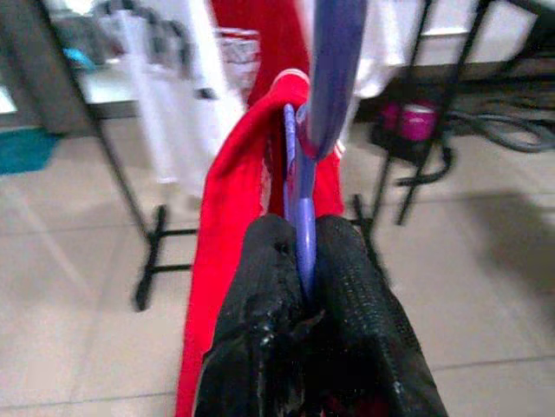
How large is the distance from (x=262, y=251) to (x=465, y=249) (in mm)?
1068

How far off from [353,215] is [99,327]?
0.768m

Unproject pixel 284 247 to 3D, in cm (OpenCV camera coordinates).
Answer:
(0.1, 0.9, 7.4)

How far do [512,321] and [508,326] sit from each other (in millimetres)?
18

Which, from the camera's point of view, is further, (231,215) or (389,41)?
(389,41)

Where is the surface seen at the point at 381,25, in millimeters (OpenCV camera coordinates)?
(147, -254, 501)

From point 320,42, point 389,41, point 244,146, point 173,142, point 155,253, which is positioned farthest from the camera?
point 155,253

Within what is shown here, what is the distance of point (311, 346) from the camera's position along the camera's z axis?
63 millimetres

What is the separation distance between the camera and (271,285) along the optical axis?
63mm

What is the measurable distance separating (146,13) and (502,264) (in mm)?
1021

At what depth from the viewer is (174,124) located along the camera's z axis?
67.0 centimetres

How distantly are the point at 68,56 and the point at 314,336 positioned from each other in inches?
29.03

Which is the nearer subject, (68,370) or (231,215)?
(231,215)

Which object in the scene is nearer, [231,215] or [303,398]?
[303,398]

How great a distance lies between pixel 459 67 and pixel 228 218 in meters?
0.781

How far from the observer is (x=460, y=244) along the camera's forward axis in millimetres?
1002

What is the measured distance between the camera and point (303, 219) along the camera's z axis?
0.081 metres

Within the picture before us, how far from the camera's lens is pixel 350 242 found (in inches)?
2.94

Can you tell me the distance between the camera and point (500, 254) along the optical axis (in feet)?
3.187

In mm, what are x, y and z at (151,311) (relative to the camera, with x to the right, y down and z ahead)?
(-325, 276, 884)

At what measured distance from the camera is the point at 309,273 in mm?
73

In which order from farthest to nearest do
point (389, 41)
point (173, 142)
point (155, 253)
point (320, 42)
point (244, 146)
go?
point (155, 253) > point (173, 142) > point (389, 41) > point (244, 146) > point (320, 42)

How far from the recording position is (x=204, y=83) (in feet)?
1.672
